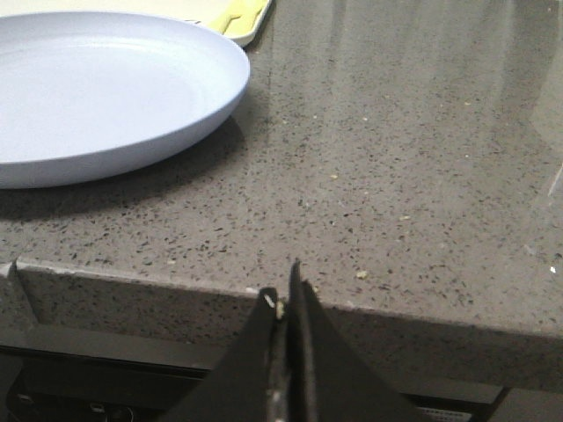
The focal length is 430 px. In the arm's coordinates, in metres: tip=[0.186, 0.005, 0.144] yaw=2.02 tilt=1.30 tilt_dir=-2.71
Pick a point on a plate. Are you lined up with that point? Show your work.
Plate: pixel (98, 83)
Spot straight below the gripper: (285, 394)
Offset right in the image ≈ -0.127 m
Offset up in the image ≈ 0.220 m
Image right, in the arm's axes = (cos(yaw), sin(yaw)) = (cos(2.02), sin(2.02)) = (-0.434, 0.901)
Image up, in the arm's axes = (-sin(yaw), cos(yaw)) = (-0.901, -0.434)
Move = offset right × image right + offset up × image up = -0.127 × (-0.434, 0.901) + 0.220 × (-0.901, -0.434) = (-0.143, -0.210) m
Target = tip + move = (0.186, 0.005) + (-0.143, -0.210) = (0.043, -0.205) m
Distance to move = √((-0.143)² + (-0.210)²) = 0.254 m
Lined up (within 0.02 m)? 0.254 ≥ 0.02, so no
